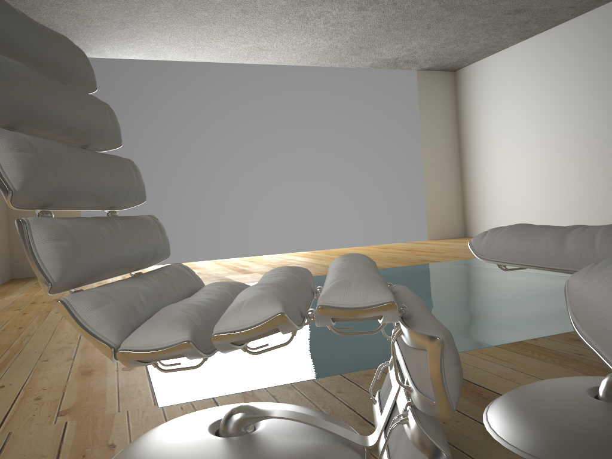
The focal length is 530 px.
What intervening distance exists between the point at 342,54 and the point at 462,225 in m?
3.10

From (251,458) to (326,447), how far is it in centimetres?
15

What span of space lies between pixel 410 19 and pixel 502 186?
8.91ft

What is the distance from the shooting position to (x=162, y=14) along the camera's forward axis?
496 cm

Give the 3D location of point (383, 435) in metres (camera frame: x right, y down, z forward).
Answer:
(0.15, 0.43, 1.02)

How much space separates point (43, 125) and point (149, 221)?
1.05 ft

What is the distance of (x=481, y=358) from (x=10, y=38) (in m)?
1.53

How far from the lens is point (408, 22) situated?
5.62 meters

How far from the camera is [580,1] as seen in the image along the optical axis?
534 cm

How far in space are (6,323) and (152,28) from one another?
3.44 metres

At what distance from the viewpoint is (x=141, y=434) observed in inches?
49.2

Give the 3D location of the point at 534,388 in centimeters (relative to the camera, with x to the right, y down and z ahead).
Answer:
(54, 41, 125)

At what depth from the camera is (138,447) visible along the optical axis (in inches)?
42.3

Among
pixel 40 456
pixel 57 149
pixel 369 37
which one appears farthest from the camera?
pixel 369 37

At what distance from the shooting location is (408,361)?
929mm

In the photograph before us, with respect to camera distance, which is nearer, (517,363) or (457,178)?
(517,363)

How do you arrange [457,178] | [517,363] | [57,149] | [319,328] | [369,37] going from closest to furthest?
[57,149] < [517,363] < [319,328] < [369,37] < [457,178]

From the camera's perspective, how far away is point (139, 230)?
1168 mm

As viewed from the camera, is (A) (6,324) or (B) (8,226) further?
(B) (8,226)

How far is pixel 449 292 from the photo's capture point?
2976mm

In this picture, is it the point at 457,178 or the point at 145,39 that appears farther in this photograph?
the point at 457,178

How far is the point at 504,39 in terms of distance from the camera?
254 inches

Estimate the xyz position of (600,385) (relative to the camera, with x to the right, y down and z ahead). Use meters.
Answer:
(0.64, 0.37, 1.15)
